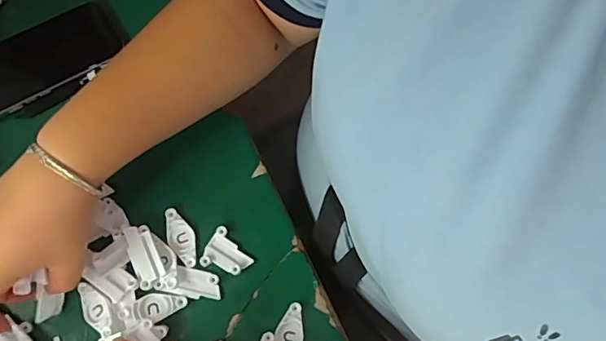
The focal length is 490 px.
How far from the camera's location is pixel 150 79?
36.4cm

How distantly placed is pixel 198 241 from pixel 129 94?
0.142 m

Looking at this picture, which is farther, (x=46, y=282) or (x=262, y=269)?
(x=262, y=269)

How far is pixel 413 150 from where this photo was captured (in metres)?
0.263

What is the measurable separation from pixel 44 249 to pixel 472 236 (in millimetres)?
283

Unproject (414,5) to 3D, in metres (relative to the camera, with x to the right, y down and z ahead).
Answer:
(0.058, -0.085, 0.251)

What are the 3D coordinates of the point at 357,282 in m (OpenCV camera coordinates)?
(0.049, 0.102, 0.442)

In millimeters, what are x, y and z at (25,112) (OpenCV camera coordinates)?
(-262, -54, 458)

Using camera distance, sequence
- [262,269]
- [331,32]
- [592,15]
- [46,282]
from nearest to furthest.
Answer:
[592,15], [331,32], [46,282], [262,269]

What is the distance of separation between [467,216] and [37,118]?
407mm

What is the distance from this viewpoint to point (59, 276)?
1.200ft

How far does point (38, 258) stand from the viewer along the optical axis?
339 mm

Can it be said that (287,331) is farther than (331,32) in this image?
Yes

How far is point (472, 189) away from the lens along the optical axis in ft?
0.796

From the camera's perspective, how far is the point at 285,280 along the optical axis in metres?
0.427

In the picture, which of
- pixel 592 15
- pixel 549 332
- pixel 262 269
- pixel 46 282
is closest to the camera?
pixel 592 15

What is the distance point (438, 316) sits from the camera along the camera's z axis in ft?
0.879

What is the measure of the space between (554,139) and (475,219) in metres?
0.054

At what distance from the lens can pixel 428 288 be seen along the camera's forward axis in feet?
0.875

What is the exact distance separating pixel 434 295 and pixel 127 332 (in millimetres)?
257

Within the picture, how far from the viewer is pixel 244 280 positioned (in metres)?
0.423

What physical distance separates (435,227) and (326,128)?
10.0cm

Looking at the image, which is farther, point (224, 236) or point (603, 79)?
point (224, 236)
